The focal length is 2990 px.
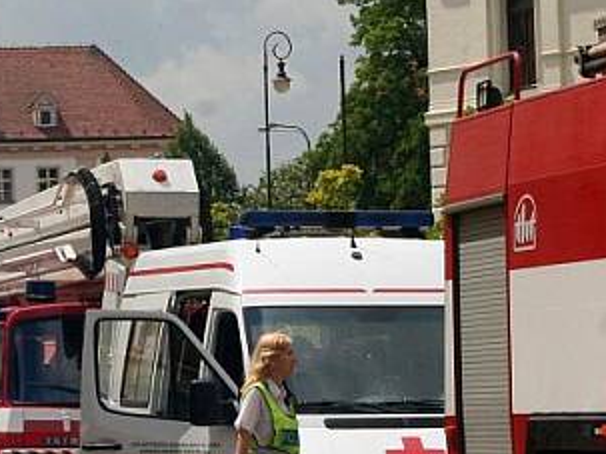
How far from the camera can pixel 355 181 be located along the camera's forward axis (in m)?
74.4

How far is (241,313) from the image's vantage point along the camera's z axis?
18.9 metres

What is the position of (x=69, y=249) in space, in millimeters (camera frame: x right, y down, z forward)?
(-2032, 191, 25968)

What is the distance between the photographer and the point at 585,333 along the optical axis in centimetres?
1305

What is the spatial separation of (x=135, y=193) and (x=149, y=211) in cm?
20

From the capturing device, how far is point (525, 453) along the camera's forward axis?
13.9 metres

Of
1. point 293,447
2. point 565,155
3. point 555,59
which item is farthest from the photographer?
point 555,59

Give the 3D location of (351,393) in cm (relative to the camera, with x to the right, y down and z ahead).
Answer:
(30, 102, 1843)

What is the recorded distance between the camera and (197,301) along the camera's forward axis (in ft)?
65.1

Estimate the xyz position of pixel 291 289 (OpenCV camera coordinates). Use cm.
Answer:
(-8, 39, 1896)

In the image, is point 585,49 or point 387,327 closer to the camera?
point 585,49

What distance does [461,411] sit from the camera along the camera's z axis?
593 inches

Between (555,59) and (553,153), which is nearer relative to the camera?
(553,153)

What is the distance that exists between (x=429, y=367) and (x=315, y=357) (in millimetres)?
715

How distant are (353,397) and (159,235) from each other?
22.8 feet

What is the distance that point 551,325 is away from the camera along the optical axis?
13507mm

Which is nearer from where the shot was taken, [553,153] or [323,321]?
[553,153]

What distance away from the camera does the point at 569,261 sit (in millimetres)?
13299

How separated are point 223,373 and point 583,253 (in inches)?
226

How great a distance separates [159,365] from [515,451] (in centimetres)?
567

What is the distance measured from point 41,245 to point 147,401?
766 cm

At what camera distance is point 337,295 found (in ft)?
62.1

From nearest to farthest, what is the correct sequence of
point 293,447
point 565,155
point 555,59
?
point 565,155 → point 293,447 → point 555,59
